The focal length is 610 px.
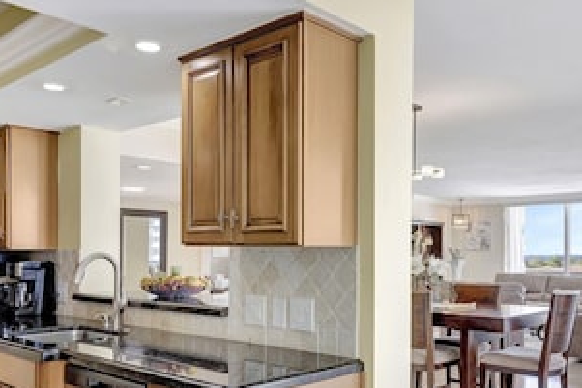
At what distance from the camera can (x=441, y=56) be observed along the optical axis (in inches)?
141

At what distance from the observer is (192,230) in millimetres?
2434

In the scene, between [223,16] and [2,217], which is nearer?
[223,16]

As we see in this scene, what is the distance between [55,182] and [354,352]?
8.68ft

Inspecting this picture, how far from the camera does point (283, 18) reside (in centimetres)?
210

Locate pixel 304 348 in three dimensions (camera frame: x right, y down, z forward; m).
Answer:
(0.05, 0.61, 2.35)

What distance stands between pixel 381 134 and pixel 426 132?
3620mm

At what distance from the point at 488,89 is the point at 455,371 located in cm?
349

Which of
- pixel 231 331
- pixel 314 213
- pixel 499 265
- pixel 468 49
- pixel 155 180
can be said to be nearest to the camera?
pixel 314 213

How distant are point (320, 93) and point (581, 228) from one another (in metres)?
10.5

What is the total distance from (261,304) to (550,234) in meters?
10.3

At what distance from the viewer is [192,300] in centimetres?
338

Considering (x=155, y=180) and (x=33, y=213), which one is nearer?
(x=33, y=213)

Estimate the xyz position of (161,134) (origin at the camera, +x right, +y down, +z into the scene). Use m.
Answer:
(-1.08, -0.49, 5.29)

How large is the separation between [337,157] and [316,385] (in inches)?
30.8

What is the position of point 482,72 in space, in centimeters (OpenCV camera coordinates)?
(121, -76, 387)

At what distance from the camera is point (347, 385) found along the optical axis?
208 centimetres

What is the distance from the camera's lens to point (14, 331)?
10.0 ft

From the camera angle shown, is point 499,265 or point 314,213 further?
point 499,265

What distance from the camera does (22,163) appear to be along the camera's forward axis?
12.9 feet

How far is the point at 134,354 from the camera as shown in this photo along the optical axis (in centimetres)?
237

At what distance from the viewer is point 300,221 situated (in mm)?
2009

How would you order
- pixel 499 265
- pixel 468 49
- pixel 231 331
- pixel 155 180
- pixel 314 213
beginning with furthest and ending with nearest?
pixel 499 265, pixel 155 180, pixel 468 49, pixel 231 331, pixel 314 213
